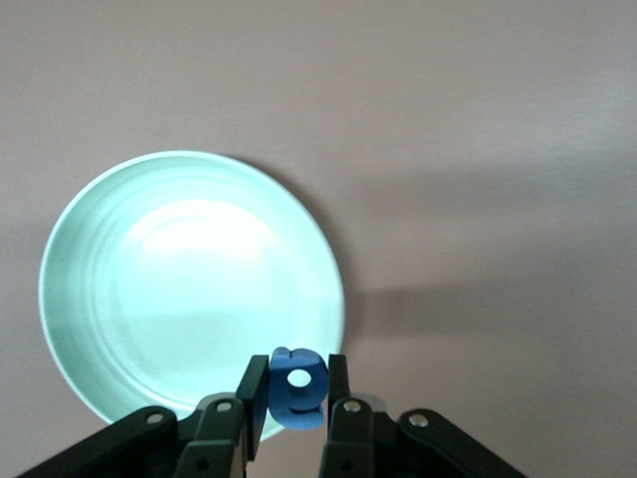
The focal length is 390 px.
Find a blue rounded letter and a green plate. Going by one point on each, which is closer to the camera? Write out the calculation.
Blue rounded letter: at (299, 388), depth: about 15.1 cm
Green plate: at (189, 290), depth: about 26.5 cm
Comparison: 15.1 < 26.5
Closer to the camera: blue rounded letter
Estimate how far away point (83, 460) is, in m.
0.091
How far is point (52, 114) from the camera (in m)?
0.260
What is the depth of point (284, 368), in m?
0.150
